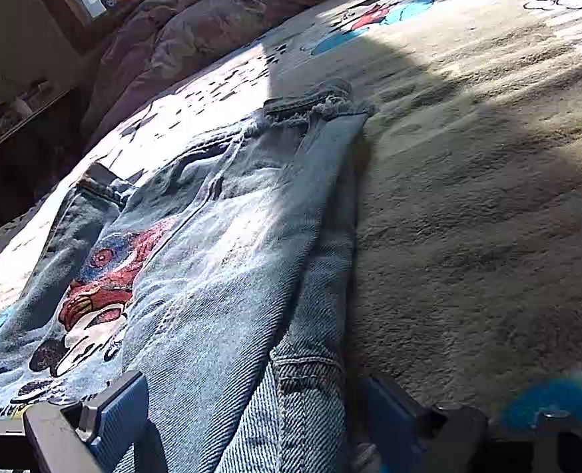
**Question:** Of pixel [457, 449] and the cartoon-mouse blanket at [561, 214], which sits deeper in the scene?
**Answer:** The cartoon-mouse blanket at [561, 214].

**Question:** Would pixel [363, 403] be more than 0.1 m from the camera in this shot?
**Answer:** Yes.

